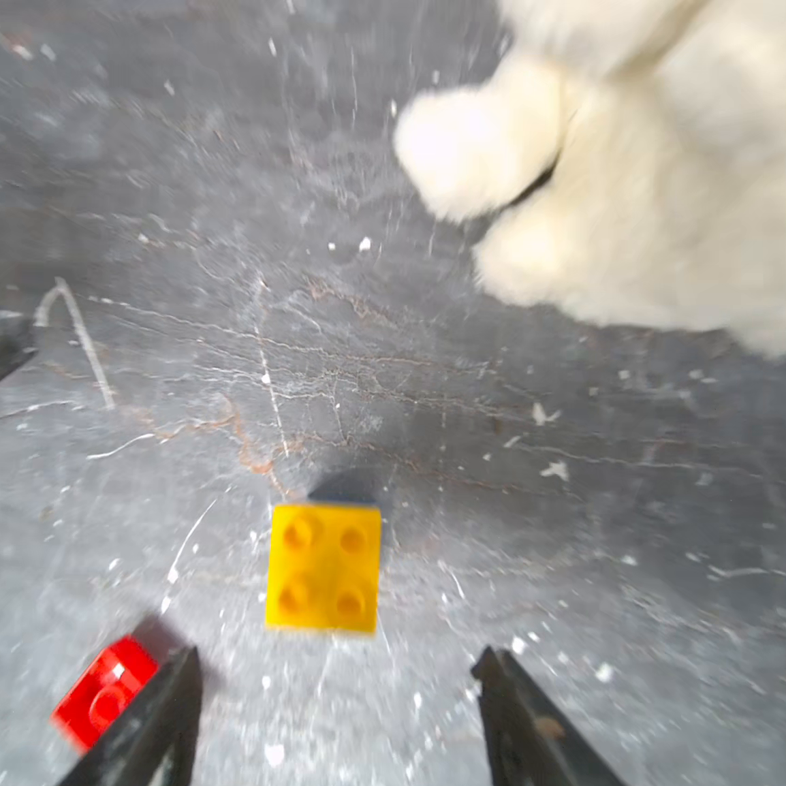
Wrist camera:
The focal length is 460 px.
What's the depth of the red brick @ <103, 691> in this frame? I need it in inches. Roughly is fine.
7 inches.
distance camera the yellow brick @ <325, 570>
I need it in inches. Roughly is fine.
5 inches.
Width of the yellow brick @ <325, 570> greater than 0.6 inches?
Yes.
